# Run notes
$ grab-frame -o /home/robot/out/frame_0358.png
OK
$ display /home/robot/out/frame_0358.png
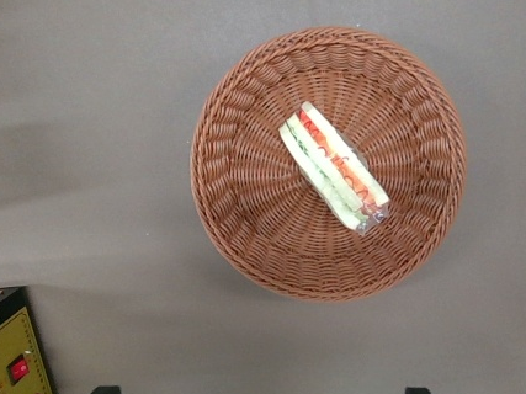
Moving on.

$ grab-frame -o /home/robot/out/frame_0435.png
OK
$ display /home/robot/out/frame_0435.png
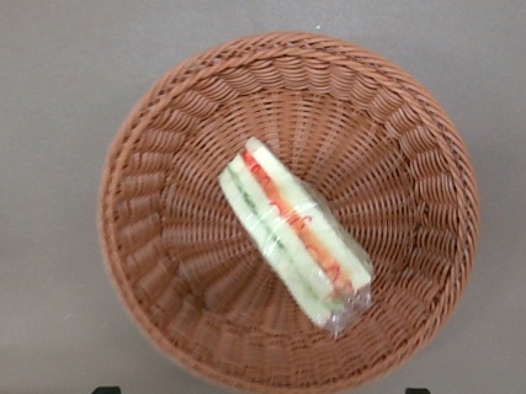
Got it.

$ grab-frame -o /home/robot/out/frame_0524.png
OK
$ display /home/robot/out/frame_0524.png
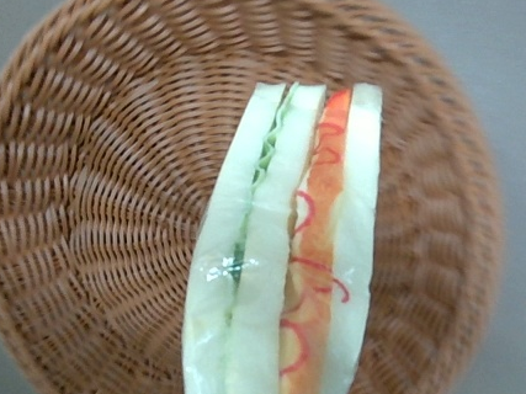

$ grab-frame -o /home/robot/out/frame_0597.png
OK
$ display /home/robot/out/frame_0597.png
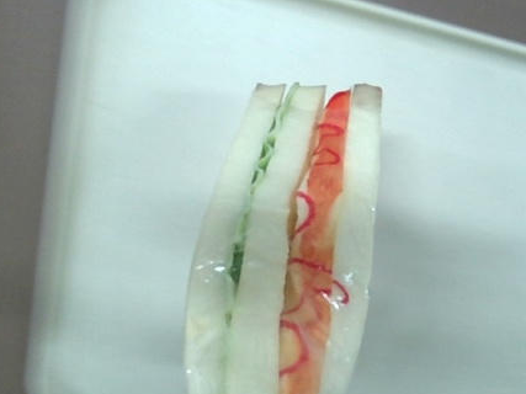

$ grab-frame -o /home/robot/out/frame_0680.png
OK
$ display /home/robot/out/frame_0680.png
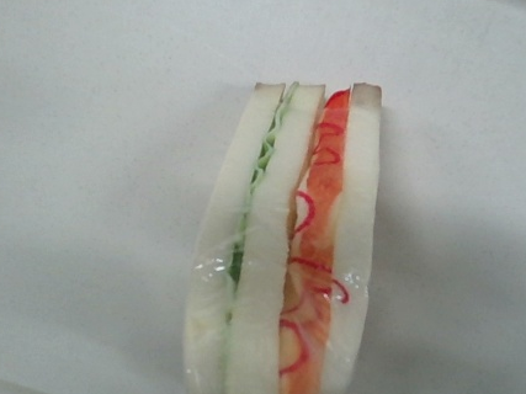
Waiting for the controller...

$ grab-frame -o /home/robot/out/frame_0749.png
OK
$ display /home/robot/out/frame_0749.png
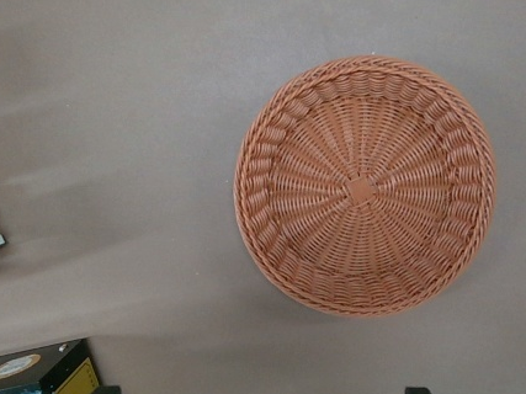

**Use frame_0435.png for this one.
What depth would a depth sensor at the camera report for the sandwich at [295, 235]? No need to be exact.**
13 inches

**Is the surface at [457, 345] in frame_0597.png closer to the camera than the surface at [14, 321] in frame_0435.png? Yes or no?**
Yes

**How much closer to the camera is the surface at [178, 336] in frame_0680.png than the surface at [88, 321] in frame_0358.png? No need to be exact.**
16 inches

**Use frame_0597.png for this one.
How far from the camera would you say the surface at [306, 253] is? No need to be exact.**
5 inches

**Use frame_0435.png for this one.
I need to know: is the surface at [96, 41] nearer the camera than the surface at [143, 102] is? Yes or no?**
No

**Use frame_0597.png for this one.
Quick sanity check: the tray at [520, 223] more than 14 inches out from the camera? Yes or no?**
No

